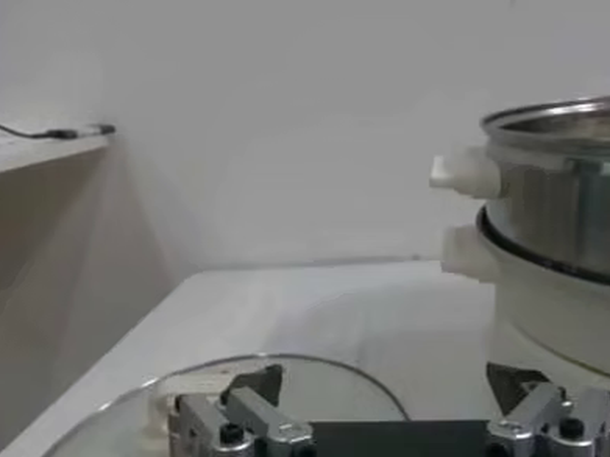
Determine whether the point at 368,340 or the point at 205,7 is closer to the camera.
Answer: The point at 368,340
